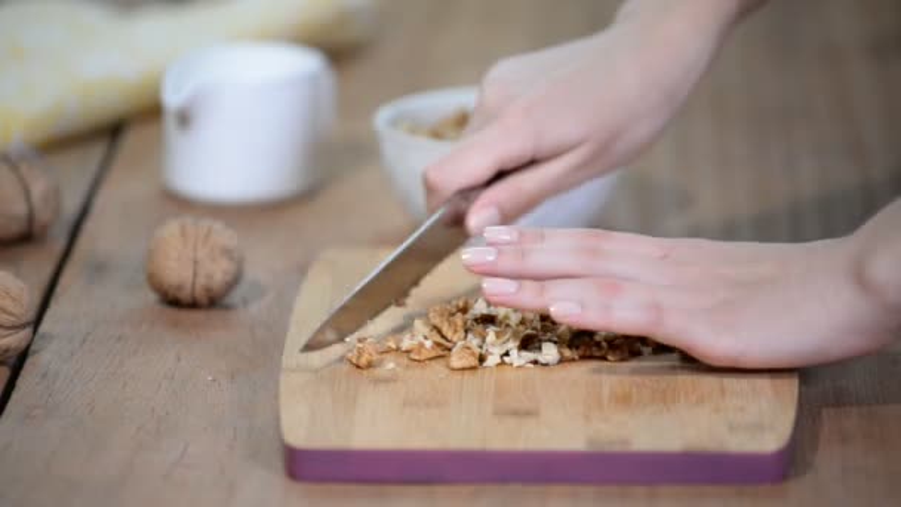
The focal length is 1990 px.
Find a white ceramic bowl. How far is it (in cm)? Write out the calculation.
Location: (430, 151)
Edge pixels: (374, 122), (599, 214)
Span in the image = √((599 - 374)² + (214 - 122)²) = 243 px
True span ≈ 11.4 cm
Depth = focal length × true span / span in the image = 1990 × 11.4 / 243 = 93.4 cm
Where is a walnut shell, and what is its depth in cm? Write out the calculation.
Location: (193, 261)
Edge pixels: (147, 270), (240, 254)
Span in the image = √((240 - 147)² + (270 - 254)²) = 94 px
True span ≈ 4.1 cm
Depth = focal length × true span / span in the image = 1990 × 4.1 / 94 = 86.8 cm
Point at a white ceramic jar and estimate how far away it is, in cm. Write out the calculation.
Location: (246, 122)
Edge pixels: (163, 172), (331, 70)
Span in the image = √((331 - 163)² + (172 - 70)²) = 197 px
True span ≈ 10.0 cm
Depth = focal length × true span / span in the image = 1990 × 10.0 / 197 = 101.0 cm
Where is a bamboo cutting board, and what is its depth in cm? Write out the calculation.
Location: (516, 406)
Edge pixels: (280, 380), (787, 438)
Span in the image = √((787 - 280)² + (438 - 380)²) = 510 px
True span ≈ 19.0 cm
Depth = focal length × true span / span in the image = 1990 × 19.0 / 510 = 74.1 cm
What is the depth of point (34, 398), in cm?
79.5
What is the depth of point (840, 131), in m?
1.13
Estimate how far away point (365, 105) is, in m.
1.20
